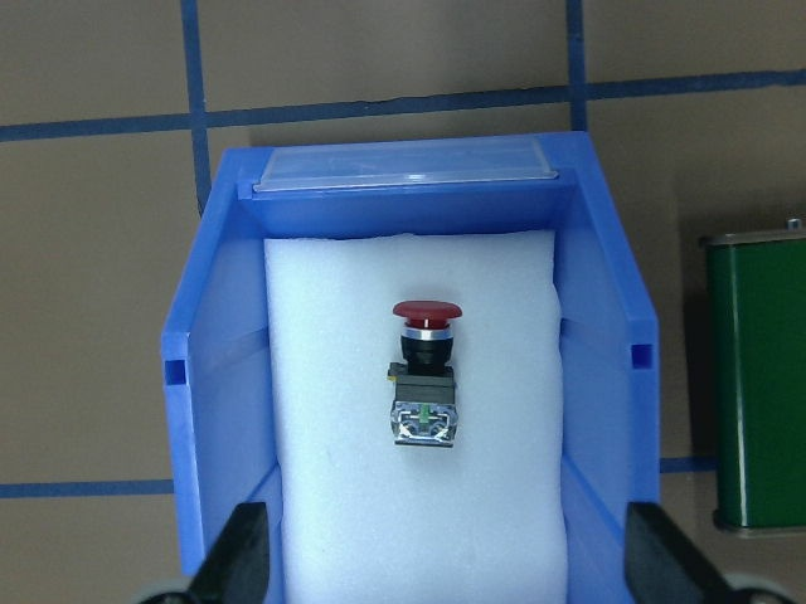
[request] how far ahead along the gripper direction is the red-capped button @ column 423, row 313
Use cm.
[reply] 15.4
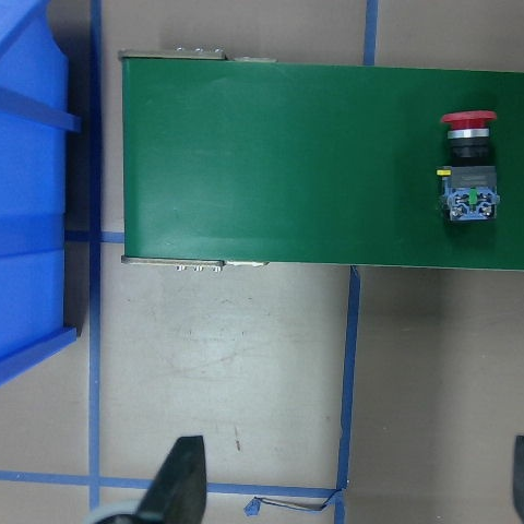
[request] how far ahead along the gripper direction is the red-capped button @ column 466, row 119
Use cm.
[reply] 23.2
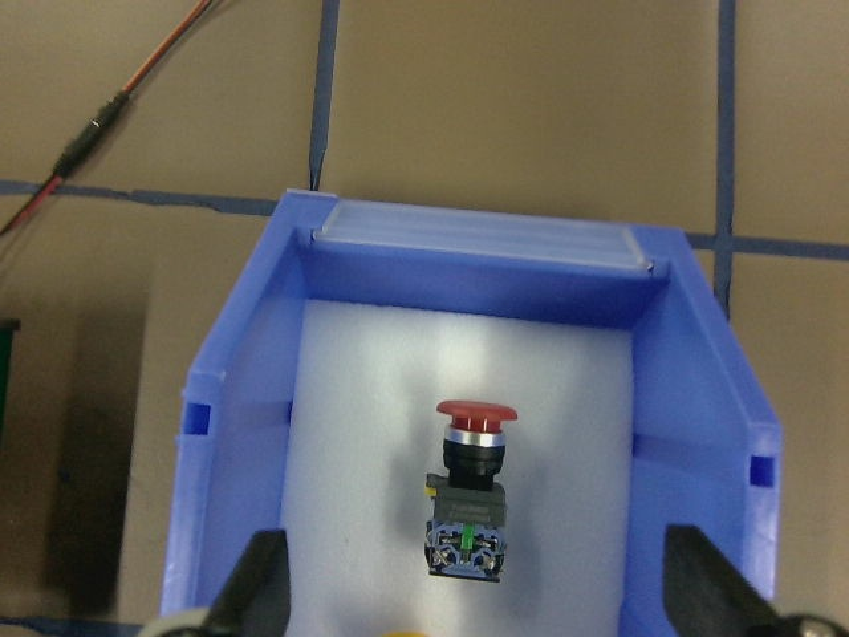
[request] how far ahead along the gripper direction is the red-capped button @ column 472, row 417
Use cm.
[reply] 12.2
